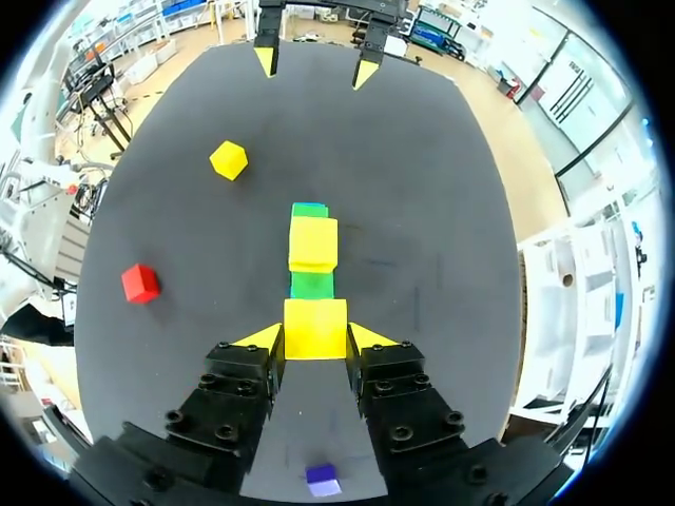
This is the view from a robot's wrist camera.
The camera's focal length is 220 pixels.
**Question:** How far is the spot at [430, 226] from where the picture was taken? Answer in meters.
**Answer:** 0.252 m.

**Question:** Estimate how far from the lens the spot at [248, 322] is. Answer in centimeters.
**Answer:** 19.9 cm.

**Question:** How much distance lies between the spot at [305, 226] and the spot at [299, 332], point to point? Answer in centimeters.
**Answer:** 6.8 cm.

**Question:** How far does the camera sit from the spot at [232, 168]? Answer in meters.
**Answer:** 0.229 m.

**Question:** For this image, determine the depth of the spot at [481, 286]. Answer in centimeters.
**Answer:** 23.6 cm.

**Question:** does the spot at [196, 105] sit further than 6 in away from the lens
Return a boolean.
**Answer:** True

